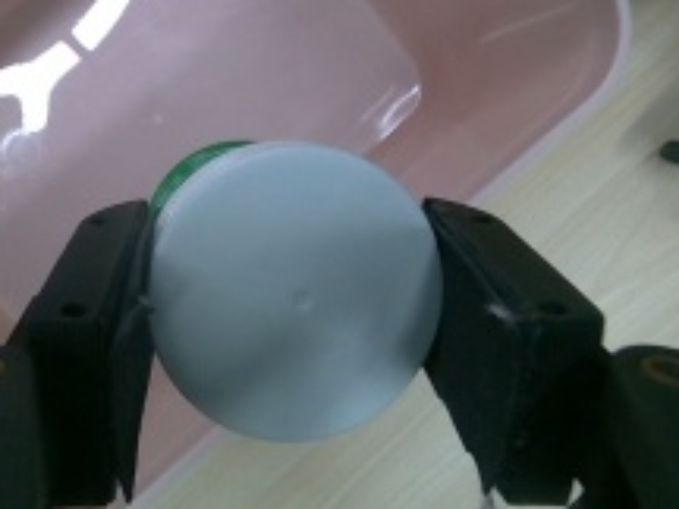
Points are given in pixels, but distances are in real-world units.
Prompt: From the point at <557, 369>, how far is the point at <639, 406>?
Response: 0.011 meters.

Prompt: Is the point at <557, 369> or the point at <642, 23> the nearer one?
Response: The point at <557, 369>.

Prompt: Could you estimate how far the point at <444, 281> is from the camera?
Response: 0.097 meters.

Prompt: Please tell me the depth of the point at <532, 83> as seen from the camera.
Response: 0.224 meters.

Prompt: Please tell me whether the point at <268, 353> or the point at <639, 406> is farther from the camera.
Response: The point at <268, 353>.

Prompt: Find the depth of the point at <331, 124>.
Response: 0.299 meters.

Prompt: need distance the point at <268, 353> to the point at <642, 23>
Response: 0.307 meters.

